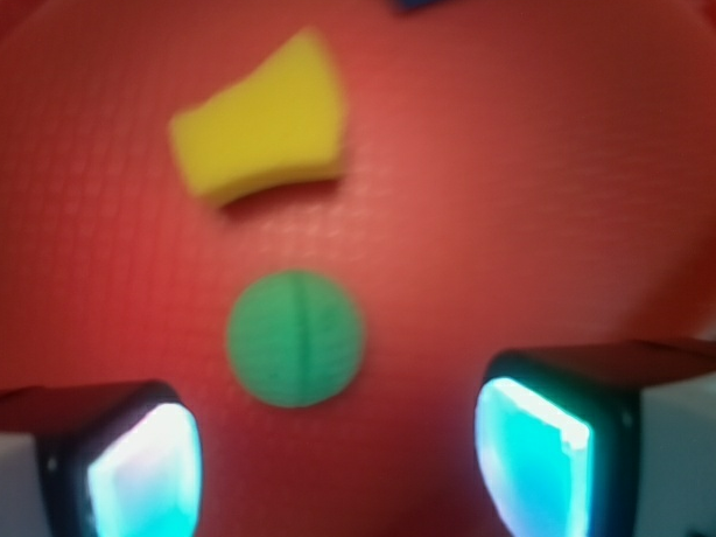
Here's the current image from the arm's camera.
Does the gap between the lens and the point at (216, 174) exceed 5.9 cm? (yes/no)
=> yes
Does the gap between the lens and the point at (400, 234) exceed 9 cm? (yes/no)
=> yes
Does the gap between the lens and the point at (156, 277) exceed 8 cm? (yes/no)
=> yes
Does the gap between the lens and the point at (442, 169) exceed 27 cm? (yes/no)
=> no
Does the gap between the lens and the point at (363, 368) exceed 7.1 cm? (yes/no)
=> yes
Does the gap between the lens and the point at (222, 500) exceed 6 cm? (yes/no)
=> yes
